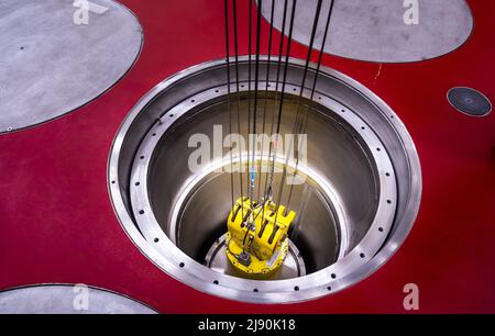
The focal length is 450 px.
Q1. From the image, estimate how long the circular metal cover plate at (469, 101) really is.
A1. 1.4ft

Q2. Let me know whether the shiny metal rim at (283, 286) exceeds 20ft in width. (Y/N)
A2. N

Q3. Is the shiny metal rim at (283, 286) or is the circular metal cover plate at (469, 101) the farther one from the camera?
A3. the circular metal cover plate

Q4. need distance the shiny metal rim at (283, 286) to the circular metal cover plate at (469, 101)
A4. 8.0ft

